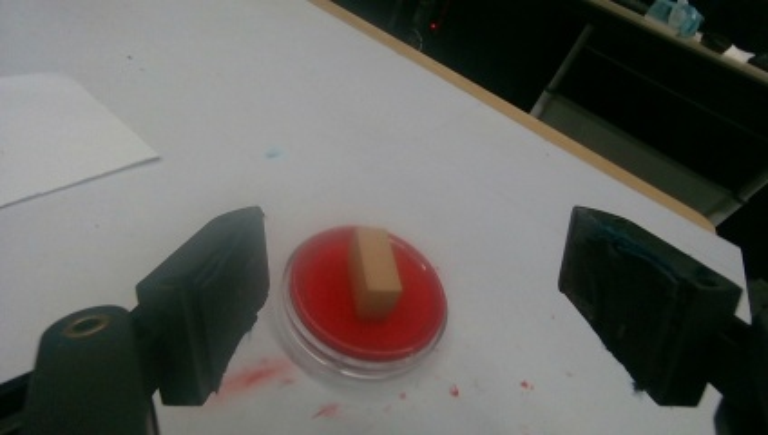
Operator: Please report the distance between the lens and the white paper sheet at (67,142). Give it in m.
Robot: 0.212 m
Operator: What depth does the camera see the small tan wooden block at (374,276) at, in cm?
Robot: 16.0 cm
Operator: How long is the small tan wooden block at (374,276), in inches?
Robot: 1.6 in
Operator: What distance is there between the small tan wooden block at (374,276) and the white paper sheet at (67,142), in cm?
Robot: 18.7 cm
